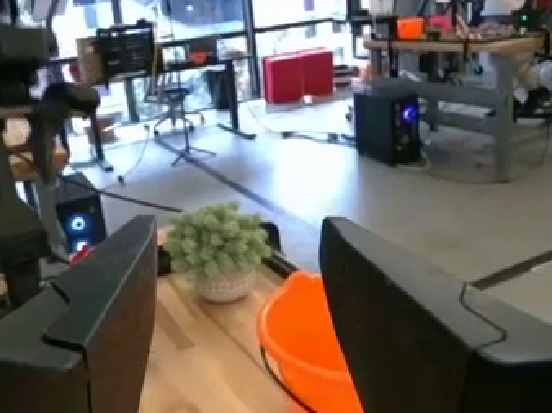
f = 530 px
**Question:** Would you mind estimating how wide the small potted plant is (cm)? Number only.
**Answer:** 13.6

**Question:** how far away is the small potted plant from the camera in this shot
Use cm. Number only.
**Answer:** 73.3

